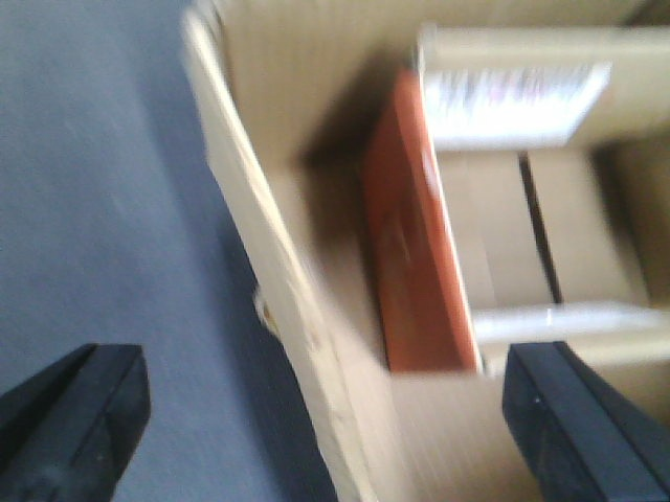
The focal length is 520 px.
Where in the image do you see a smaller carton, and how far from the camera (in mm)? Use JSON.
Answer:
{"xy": [503, 241], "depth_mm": 347}

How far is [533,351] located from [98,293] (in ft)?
0.962

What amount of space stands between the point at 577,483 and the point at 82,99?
14.82 inches

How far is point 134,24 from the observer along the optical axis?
1.255 feet

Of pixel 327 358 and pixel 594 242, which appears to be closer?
pixel 327 358

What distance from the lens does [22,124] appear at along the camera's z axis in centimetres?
34.8

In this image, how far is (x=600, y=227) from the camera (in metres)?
0.364

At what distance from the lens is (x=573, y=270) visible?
34.9 cm

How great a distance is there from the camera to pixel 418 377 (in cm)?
31.9

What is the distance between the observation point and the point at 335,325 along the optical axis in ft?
1.070

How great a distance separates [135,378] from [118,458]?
14 millimetres

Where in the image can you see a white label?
[514, 104]

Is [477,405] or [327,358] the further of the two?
[477,405]

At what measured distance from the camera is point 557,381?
0.088 m

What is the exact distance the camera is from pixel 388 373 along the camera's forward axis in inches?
12.72

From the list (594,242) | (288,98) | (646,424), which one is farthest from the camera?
(594,242)

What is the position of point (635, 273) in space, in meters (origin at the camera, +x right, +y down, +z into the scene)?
(0.216, 0.031, 0.360)

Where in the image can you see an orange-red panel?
(412,229)

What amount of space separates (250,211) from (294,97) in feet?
0.374

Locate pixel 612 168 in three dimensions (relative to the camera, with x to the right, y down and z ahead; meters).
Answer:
(0.210, -0.044, 0.377)
